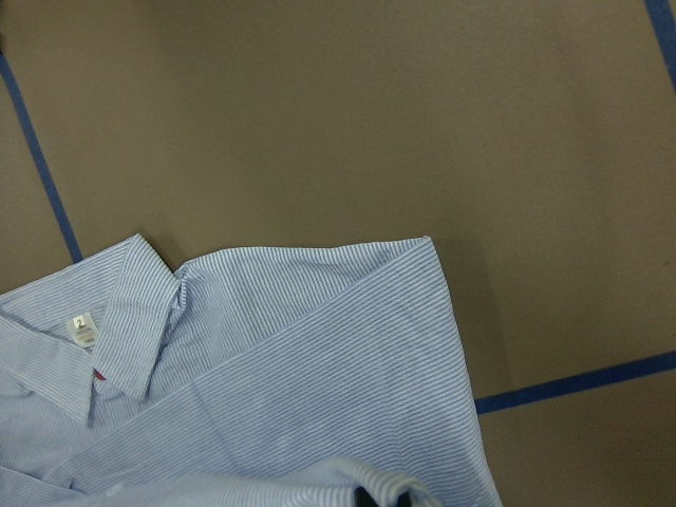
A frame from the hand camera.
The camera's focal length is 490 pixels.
est. distance the spot at <314, 290> to the spot at <377, 488> (millimetres):
162
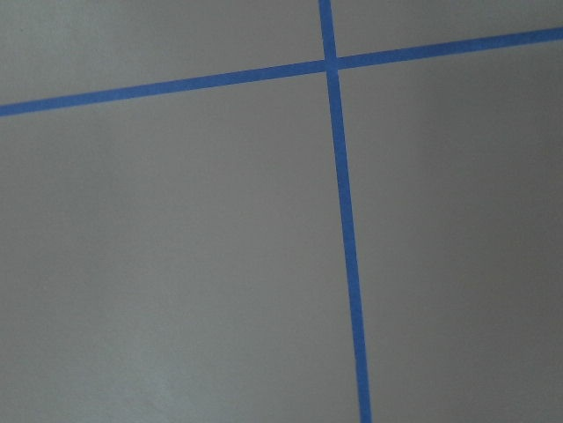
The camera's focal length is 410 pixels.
est. distance the spot at <157, 43> to the spot at <486, 278> (millimetres):
339
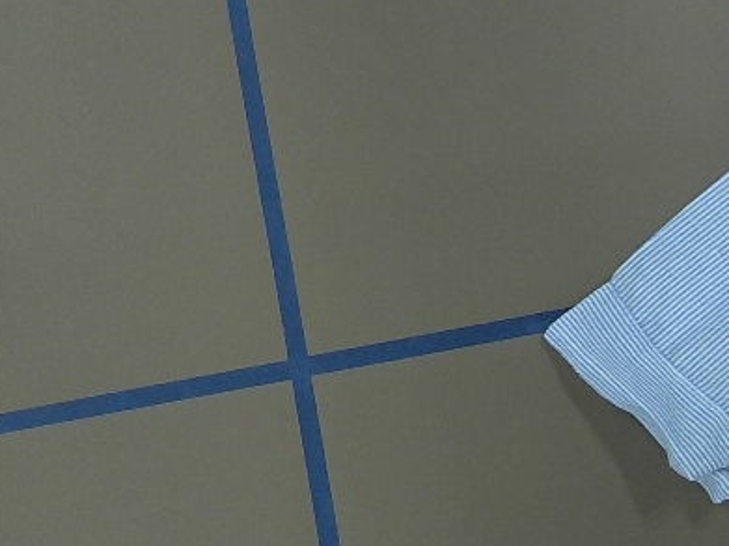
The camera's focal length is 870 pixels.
est. distance the spot at <228, 2> to the spot at <673, 60> (millimetres):
231
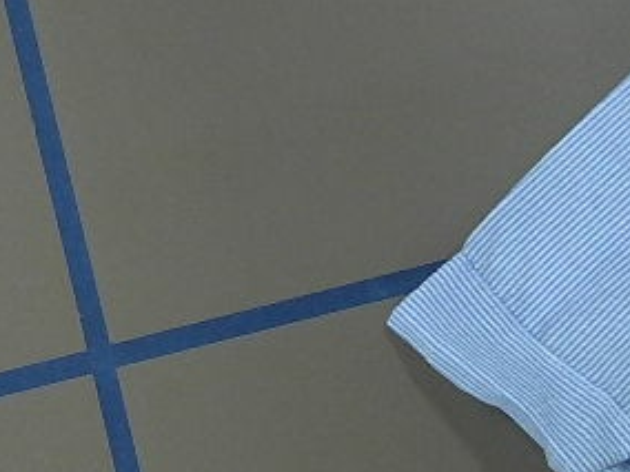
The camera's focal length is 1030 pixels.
est. distance the spot at <262, 122> to the spot at <424, 397> (millimetres):
132
